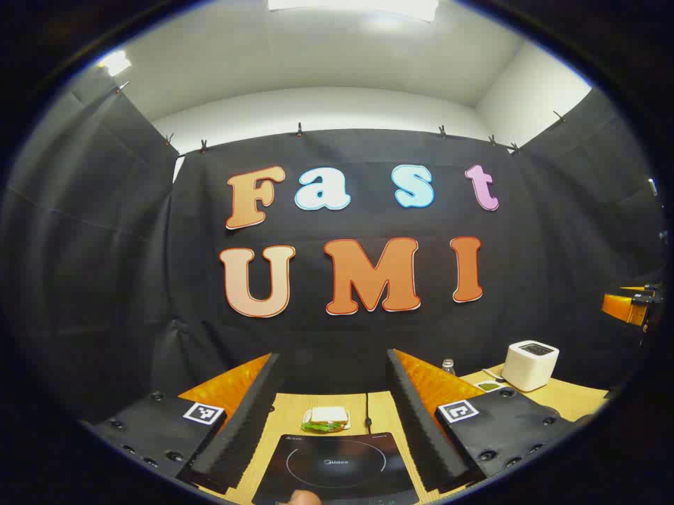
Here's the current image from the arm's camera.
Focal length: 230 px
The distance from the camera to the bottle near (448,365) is 49.4 cm.
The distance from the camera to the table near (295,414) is 53.8 cm.
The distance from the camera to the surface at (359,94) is 137.7 cm.
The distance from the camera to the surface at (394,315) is 75.4 cm.
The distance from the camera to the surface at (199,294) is 81.8 cm.
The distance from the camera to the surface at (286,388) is 73.4 cm.
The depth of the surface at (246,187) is 90.7 cm.
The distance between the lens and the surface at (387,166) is 89.0 cm.
